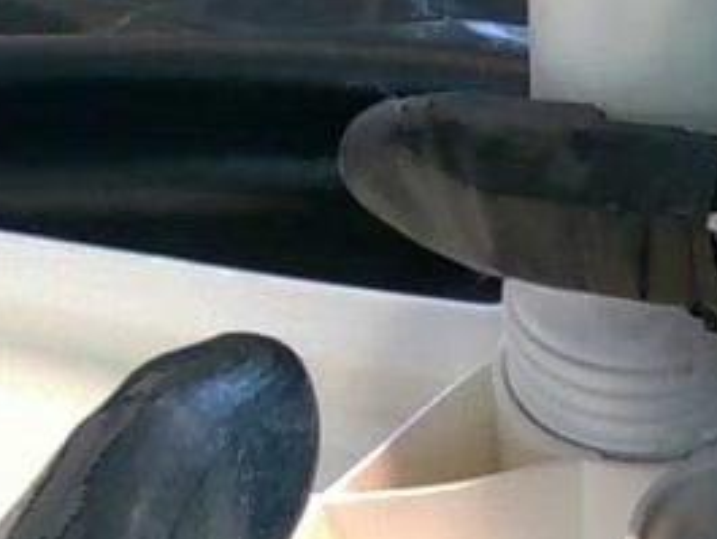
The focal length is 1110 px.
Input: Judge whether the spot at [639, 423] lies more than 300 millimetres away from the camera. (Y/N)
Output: N
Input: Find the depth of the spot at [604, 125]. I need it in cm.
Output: 13.9
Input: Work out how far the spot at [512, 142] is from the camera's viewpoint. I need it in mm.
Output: 143
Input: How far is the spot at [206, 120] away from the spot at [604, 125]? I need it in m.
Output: 0.158
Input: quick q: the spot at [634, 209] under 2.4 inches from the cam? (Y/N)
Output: N
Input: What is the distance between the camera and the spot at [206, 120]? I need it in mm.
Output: 280
